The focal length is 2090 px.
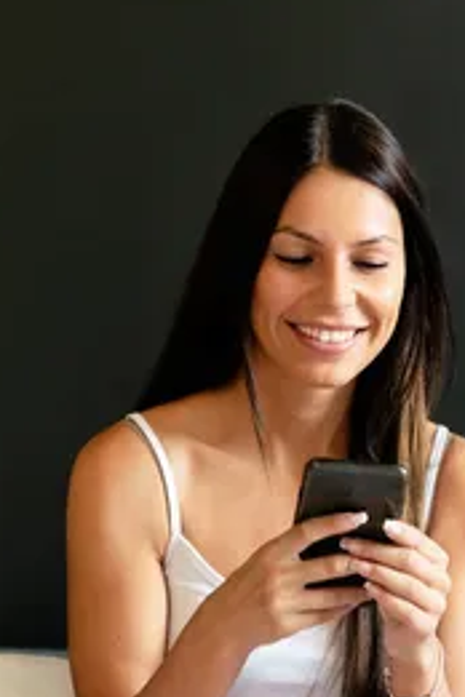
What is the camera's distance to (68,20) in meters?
3.13

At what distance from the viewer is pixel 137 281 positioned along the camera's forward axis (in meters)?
3.09

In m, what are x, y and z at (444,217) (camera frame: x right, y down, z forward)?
(0.32, -0.20, 3.11)

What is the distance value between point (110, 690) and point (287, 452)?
15.2 inches

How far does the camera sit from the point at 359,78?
3123 millimetres

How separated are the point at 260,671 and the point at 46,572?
2.89 ft

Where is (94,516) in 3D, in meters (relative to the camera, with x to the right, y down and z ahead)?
(-0.15, 0.18, 2.26)

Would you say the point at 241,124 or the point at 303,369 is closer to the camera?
the point at 303,369

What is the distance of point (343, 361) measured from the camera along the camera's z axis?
228cm

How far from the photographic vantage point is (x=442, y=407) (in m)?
3.10

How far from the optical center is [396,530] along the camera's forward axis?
1998mm

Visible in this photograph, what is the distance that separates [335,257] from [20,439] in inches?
37.1

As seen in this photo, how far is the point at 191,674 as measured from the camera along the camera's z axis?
2064 millimetres

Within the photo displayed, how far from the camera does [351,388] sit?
2.45 metres

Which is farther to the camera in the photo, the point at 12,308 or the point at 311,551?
the point at 12,308

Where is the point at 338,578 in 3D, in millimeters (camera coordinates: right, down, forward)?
(103, 224, 2028)

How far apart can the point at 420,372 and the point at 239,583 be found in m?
0.48

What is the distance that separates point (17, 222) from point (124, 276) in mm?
177

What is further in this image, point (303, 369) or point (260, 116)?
point (260, 116)

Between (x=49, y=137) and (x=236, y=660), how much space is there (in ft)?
4.07

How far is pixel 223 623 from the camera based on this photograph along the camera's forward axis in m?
2.05
